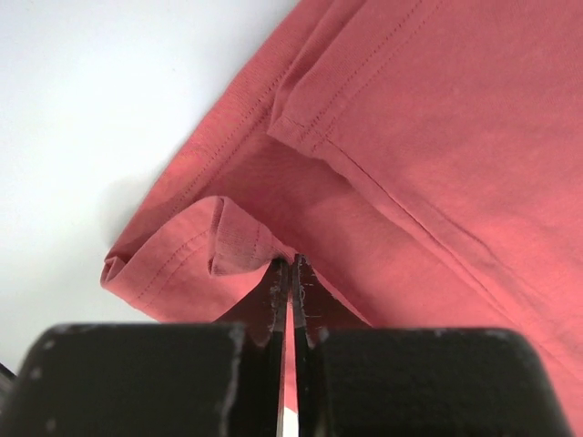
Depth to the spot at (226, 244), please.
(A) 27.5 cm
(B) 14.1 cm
(B)
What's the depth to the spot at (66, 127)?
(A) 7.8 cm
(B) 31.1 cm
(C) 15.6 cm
(C)
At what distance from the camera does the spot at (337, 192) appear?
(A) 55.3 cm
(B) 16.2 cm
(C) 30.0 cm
(B)
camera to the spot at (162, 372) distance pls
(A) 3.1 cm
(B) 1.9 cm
(A)
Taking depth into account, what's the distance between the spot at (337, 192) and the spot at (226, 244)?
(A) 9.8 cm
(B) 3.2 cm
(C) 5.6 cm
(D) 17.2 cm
(C)
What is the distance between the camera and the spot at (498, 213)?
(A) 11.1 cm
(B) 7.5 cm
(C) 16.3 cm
(C)
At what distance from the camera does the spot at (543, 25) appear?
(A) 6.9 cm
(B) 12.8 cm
(B)
